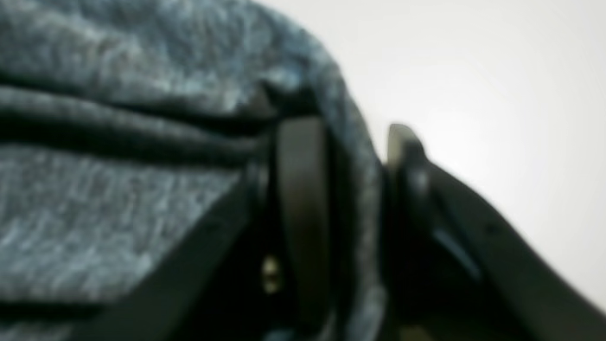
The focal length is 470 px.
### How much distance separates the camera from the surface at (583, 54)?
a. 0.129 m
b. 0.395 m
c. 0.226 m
a. 0.129 m

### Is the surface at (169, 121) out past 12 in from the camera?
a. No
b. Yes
a. No

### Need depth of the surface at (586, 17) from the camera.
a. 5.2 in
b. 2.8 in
a. 5.2 in

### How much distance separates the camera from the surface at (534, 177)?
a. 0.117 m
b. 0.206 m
a. 0.117 m

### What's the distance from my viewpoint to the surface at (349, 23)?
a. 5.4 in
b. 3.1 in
a. 5.4 in

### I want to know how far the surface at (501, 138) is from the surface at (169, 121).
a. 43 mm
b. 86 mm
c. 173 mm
b. 86 mm

